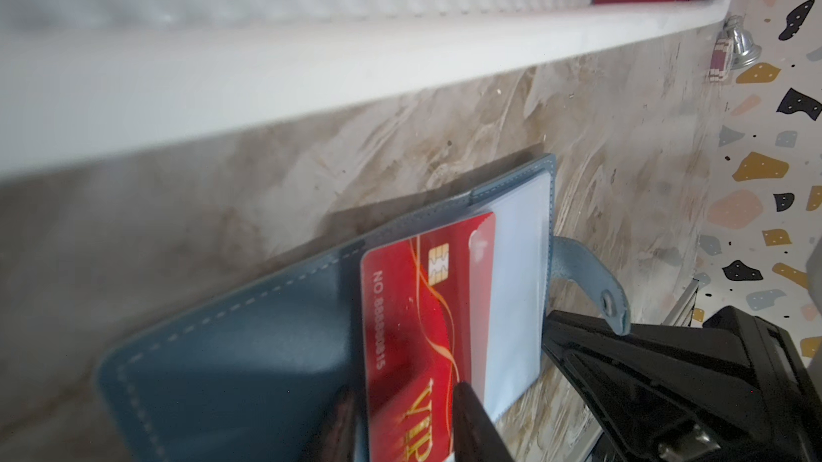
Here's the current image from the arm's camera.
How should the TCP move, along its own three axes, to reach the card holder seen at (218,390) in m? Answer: 0.039 metres to the left, 0.025 metres up, 0.013 metres back.
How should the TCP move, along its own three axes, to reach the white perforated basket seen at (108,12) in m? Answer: 0.045 metres to the left, 0.091 metres up, 0.001 metres back.
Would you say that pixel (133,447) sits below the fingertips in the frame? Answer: Yes.
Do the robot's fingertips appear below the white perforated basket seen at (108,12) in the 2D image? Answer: Yes.
